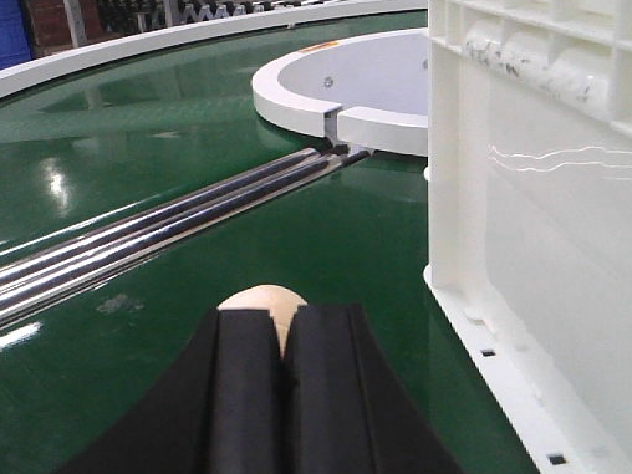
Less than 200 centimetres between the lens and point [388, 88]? yes
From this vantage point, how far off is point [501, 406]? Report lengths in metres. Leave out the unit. 0.330
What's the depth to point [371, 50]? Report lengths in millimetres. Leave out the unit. 1102
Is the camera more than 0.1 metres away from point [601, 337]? yes
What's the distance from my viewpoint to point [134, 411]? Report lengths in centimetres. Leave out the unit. 8.8
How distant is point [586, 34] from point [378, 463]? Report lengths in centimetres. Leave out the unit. 18.0
